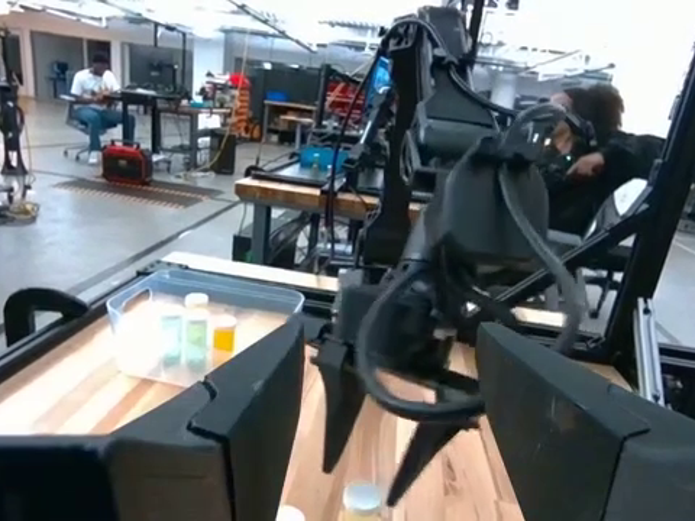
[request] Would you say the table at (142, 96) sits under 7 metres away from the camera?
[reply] yes
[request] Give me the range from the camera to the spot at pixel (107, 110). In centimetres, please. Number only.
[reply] 492.6
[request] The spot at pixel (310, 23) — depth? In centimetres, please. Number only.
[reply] 448.9
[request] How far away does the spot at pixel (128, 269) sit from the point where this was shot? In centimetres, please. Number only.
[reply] 291.8
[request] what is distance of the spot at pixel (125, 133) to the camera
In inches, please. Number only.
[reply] 197.6
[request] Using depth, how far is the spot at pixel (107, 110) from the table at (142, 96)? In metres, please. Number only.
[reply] 0.453
